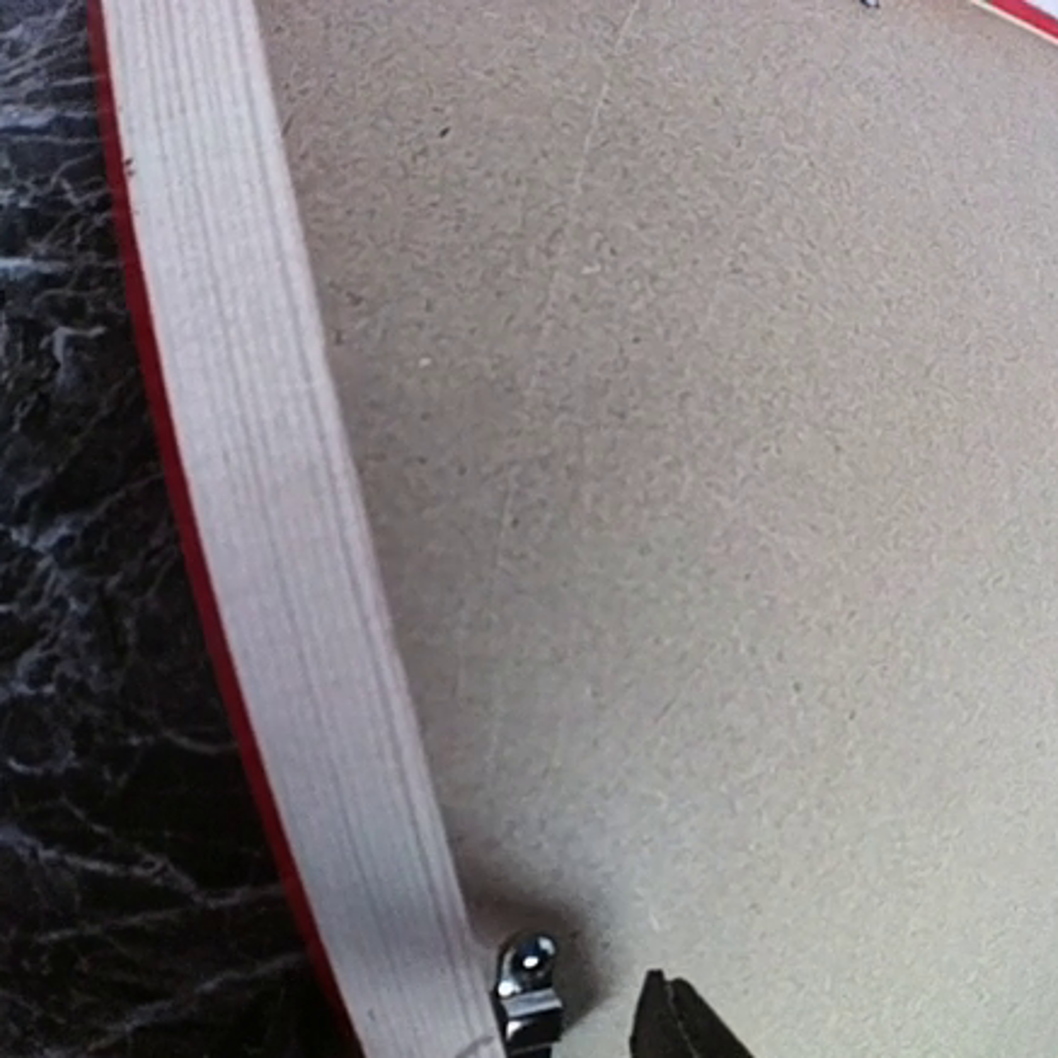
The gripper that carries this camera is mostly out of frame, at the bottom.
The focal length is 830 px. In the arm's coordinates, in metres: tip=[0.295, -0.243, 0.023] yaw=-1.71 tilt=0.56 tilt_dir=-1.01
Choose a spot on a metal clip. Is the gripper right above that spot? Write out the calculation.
Metal clip: at (531, 1015)
Spot straight below the gripper: (473, 1024)
Gap right in the picture ~ 0.011 m
Gap up in the picture ~ -0.006 m
Picture right, in the arm's axes = (cos(yaw), sin(yaw)) = (cos(-1.71), sin(-1.71)) = (-0.139, -0.990)
Picture up, in the arm's axes = (-sin(yaw), cos(yaw)) = (0.990, -0.139)
Move = gap right * picture right + gap up * picture up = 0.011 * (-0.139, -0.990) + (-0.006) * (0.990, -0.139) = (-0.007, -0.010) m
Target = tip + move = (0.295, -0.243) + (-0.007, -0.010) = (0.288, -0.253) m
Length of the move = sqrt((-0.007)**2 + (-0.010)**2) = 0.012 m
Lined up (within 0.02 m)? 0.012 < 0.02, so yes
